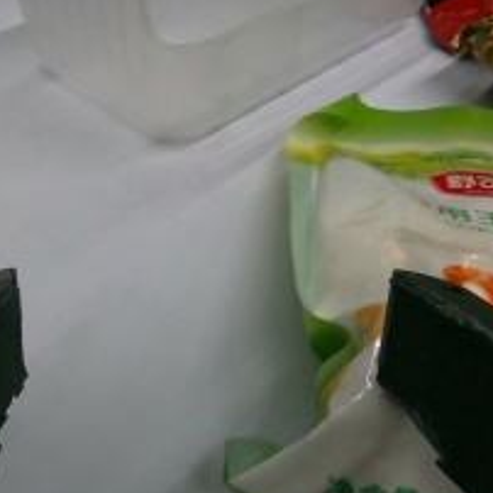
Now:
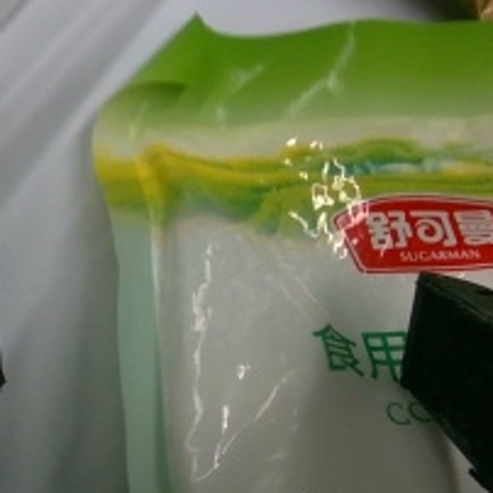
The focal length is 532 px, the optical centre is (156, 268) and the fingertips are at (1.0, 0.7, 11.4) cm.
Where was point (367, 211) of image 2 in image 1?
[448, 174]
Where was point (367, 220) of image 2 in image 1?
[447, 177]
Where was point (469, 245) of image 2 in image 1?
out of view
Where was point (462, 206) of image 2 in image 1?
out of view
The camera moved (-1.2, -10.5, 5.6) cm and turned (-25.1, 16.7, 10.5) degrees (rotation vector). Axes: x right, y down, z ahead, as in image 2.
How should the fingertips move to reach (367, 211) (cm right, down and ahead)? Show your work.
Match in image 1: (448, 174)
Lens distortion: small
With the camera's turn undone = (448, 174) rotated by (25.1, -16.7, -10.5) degrees = (261, -124)
Parallax in y = -124 - 211 = -335 px
Pixels from centre = -124 - 268 = -392 px
Depth = (focal length * move down - pixels from centre * move ahead) / parallax = (532 * (-10.5) - (-392) * 5.6) / (-335) = (-5586 - (-2195.2)) / (-335) = -3390.8 / (-335) = 10.1 cm
Right of the camera = (x - centre x) * depth / focal length = (367 - 156) * 10.1 / 532 = 4.0 cm
Down from the camera = (y - centre y) * depth / focal length = (211 - 268) * 10.1 / 532 = -1.1 cm
Offset = (right, down, depth) - fingertips = (4.0, -1.1, 10.1) - (1.0, 0.7, 11.4) = (3.0, -1.8, -1.3) cm
Between the fingers? no
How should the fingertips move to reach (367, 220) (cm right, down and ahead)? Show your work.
Match in image 1: (447, 177)
Lens distortion: small
With the camera's turn undone = (447, 177) rotated by (25.1, -16.7, -10.5) degrees = (260, -120)
Parallax in y = -120 - 220 = -340 px
Pixels from centre = -120 - 268 = -388 px
Depth = (focal length * move down - pixels from centre * move ahead) / parallax = (532 * (-10.5) - (-388) * 5.6) / (-340) = (-5586 - (-2172.8)) / (-340) = -3413.2 / (-340) = 10.0 cm
Right of the camera = (x - centre x) * depth / focal length = (367 - 156) * 10.0 / 532 = 4.0 cm
Down from the camera = (y - centre y) * depth / focal length = (220 - 268) * 10.0 / 532 = -0.9 cm
Offset = (right, down, depth) - fingertips = (4.0, -0.9, 10.0) - (1.0, 0.7, 11.4) = (3.0, -1.6, -1.4) cm
Between the fingers? no
